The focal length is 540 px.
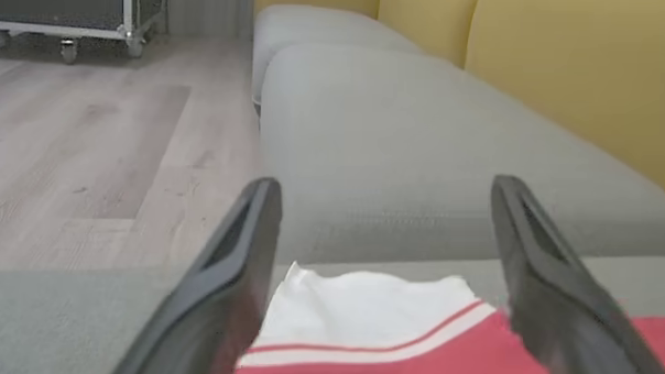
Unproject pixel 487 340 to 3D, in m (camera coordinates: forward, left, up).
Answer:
(0.313, -0.090, -0.090)

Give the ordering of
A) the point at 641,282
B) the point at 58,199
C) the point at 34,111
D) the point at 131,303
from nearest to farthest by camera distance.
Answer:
the point at 131,303 → the point at 641,282 → the point at 58,199 → the point at 34,111

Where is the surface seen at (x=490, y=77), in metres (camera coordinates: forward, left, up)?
(1.430, -0.433, 0.301)

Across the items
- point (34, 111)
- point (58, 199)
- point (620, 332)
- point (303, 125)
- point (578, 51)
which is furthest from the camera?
point (34, 111)

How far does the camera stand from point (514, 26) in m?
1.31

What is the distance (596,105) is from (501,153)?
0.38 meters

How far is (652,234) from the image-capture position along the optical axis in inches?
25.61

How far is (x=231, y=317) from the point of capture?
79mm

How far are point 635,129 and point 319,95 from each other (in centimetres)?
55.3

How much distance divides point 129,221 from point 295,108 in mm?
493

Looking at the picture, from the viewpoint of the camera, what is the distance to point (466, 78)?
1.29 metres

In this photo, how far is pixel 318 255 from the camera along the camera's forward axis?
1.968 feet

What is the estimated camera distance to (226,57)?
9.399 ft

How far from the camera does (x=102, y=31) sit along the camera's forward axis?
2334 mm

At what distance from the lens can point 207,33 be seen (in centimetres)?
345.3

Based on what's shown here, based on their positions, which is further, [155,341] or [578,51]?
[578,51]

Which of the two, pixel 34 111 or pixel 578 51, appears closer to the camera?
pixel 578 51

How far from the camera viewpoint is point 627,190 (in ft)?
2.28

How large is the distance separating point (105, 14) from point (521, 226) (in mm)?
2549

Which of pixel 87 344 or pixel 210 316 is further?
pixel 87 344

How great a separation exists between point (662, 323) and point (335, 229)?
1.098ft

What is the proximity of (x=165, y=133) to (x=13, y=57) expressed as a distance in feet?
3.83

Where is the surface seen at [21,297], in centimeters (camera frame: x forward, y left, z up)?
(35.5, 19.3, -6.9)
